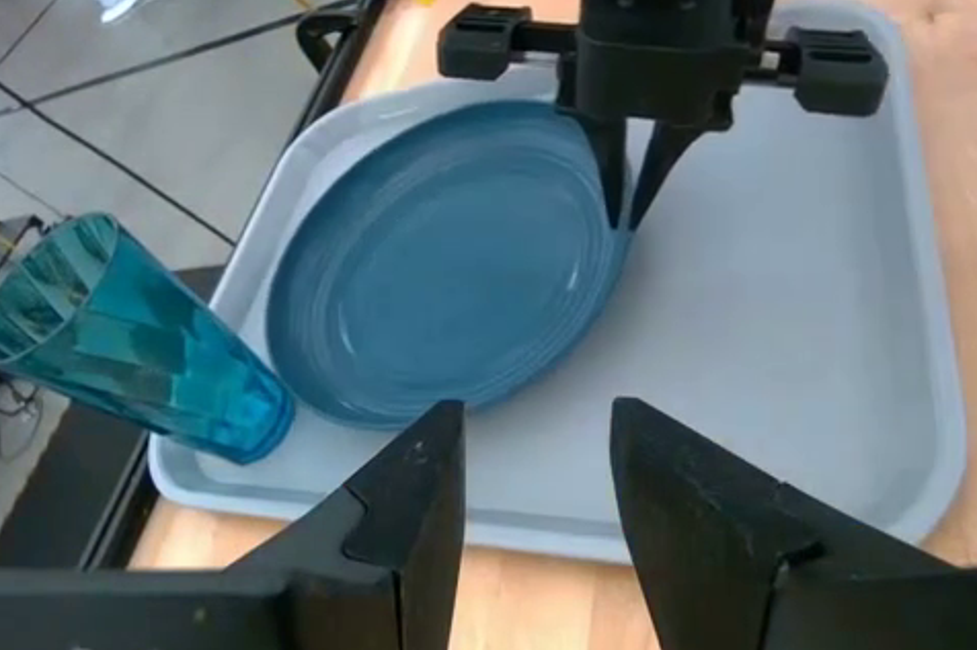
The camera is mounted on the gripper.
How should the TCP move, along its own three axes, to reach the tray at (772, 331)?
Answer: 13 cm to the right, 6 cm down and 21 cm forward.
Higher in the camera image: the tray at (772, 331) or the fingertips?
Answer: The tray at (772, 331).
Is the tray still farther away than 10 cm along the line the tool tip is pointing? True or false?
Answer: True.
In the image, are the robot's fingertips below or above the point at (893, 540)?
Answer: Above.
